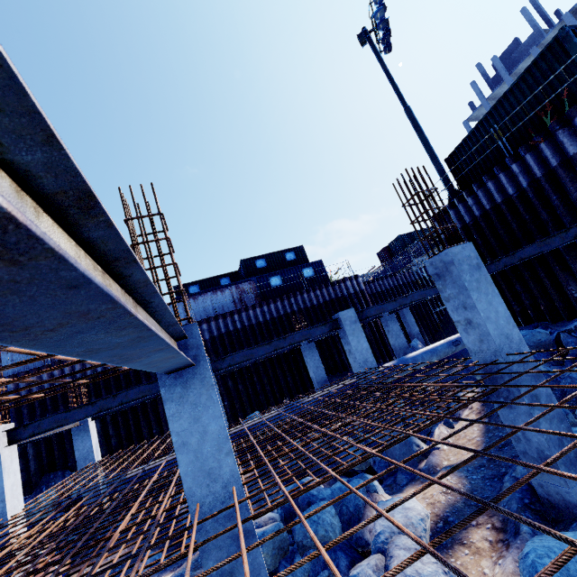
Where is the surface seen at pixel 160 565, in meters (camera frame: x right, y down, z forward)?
(-1.04, 2.24, 2.33)

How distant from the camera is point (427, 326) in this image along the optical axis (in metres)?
26.5

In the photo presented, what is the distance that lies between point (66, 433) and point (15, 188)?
19.3m

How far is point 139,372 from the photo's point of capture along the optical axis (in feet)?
53.9

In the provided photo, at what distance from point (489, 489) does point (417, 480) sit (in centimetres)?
224

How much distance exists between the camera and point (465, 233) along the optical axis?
12852 mm

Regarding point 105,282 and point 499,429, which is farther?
point 499,429

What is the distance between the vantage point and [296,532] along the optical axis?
5496 mm

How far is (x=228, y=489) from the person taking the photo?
3293mm

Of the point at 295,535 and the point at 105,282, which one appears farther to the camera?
the point at 295,535

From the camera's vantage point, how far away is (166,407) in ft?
11.2

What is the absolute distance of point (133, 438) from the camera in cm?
1541

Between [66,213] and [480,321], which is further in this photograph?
[480,321]

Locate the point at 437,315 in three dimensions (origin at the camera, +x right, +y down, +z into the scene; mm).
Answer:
(13996, 2579, 27062)

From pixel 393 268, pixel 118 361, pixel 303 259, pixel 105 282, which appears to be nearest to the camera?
pixel 105 282

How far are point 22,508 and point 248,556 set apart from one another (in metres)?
7.39

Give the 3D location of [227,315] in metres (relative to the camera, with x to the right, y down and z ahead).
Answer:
(-3.91, 1.71, 18.53)

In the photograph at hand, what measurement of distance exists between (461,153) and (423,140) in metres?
1.90

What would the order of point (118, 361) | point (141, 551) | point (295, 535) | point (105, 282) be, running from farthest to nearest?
point (295, 535) → point (141, 551) → point (118, 361) → point (105, 282)

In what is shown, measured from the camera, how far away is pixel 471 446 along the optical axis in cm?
785

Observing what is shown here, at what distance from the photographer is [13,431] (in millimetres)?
7102

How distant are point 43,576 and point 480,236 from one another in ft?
51.1

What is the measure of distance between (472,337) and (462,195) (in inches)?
393
